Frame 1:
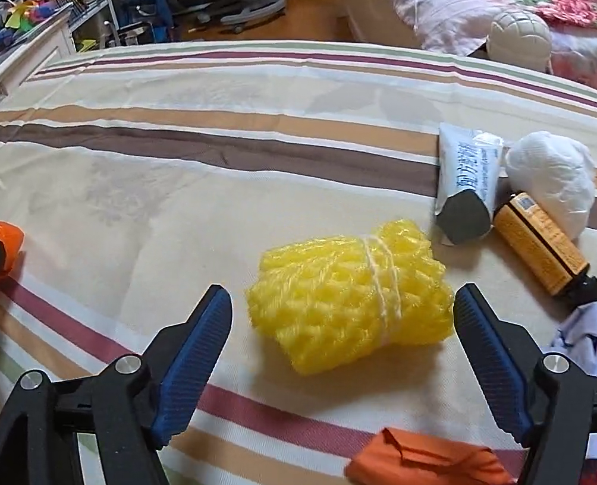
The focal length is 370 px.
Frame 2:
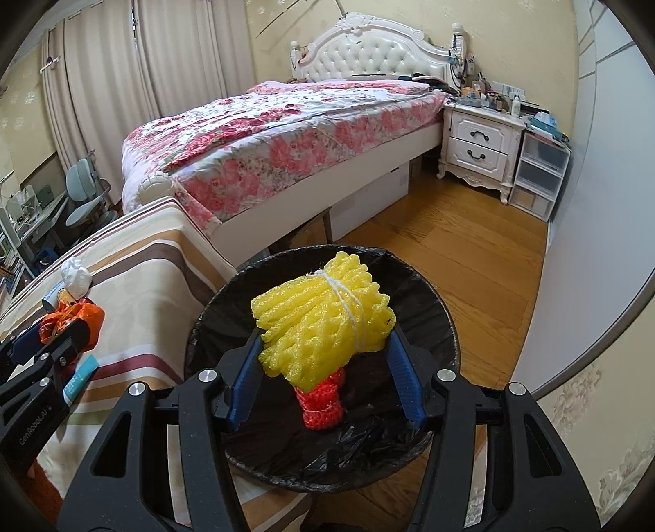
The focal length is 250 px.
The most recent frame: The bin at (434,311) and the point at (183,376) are 25.7 cm apart.
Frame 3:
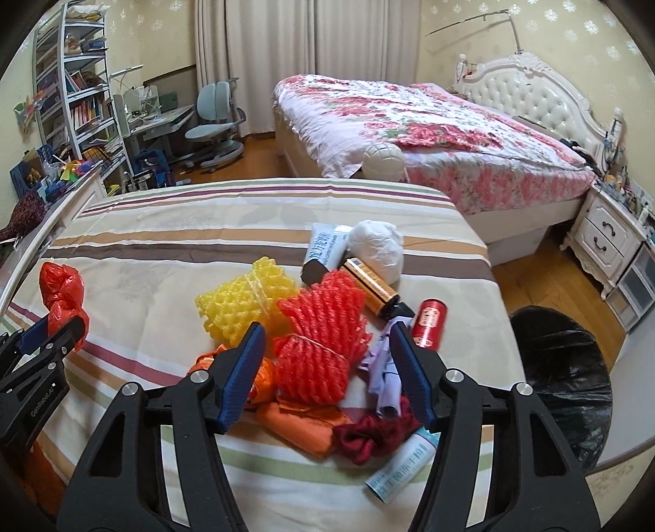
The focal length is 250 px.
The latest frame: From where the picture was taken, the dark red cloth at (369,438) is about 11.2 cm away.
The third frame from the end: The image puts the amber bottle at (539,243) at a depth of 13.9 cm.
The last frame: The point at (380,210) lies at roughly 31.0 cm from the camera.
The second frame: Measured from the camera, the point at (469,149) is 129.9 cm away.
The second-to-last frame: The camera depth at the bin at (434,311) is 23.6 cm.
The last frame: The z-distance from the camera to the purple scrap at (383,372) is 13.3 cm.
